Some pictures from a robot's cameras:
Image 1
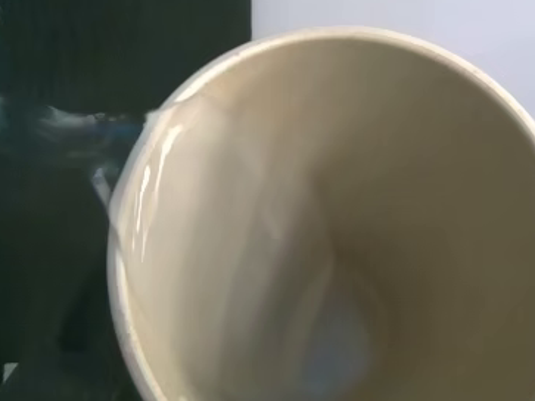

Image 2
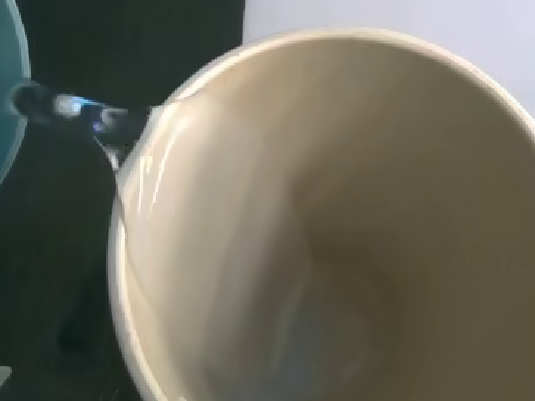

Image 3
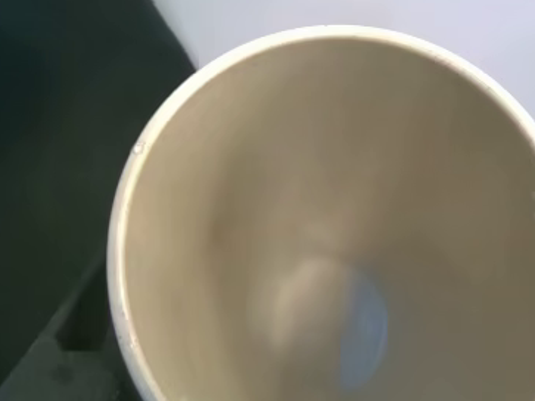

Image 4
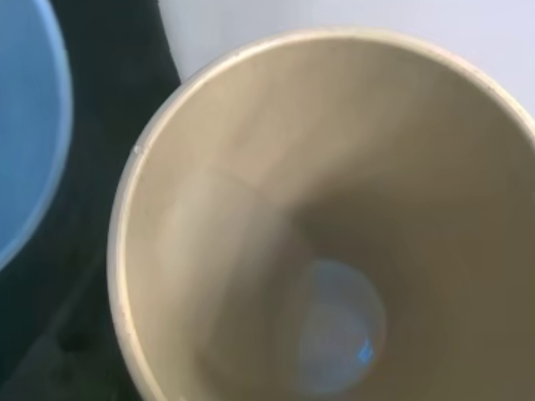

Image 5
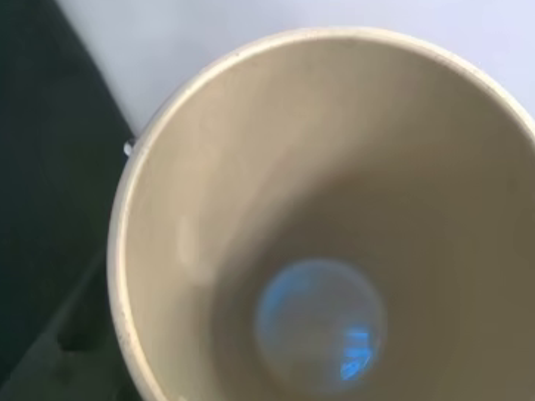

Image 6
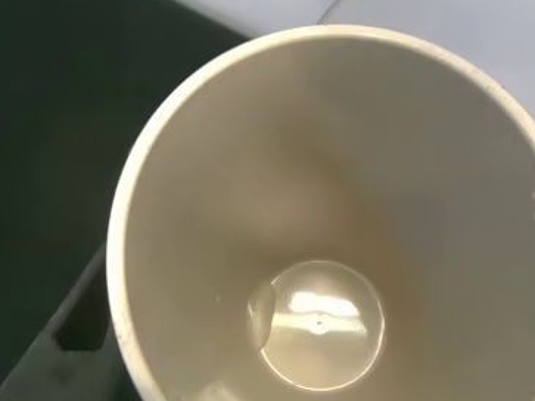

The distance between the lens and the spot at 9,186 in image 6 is 11 inches.
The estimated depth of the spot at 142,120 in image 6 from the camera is 13 inches.
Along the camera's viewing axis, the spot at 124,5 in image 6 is 13 inches out.
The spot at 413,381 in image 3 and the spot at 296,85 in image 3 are 3 inches apart.
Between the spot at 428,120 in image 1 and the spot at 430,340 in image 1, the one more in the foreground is the spot at 428,120 in image 1.
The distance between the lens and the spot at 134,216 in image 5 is 3 inches.
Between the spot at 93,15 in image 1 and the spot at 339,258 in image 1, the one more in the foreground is the spot at 339,258 in image 1.
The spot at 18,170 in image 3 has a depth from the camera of 10 inches.
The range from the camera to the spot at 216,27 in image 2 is 15 inches.
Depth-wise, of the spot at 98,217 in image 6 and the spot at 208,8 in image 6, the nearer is the spot at 98,217 in image 6.
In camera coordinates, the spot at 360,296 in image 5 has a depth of 6 inches.
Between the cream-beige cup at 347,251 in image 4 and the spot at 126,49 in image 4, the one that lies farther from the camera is the spot at 126,49 in image 4.
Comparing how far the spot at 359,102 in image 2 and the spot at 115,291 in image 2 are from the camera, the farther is the spot at 359,102 in image 2.
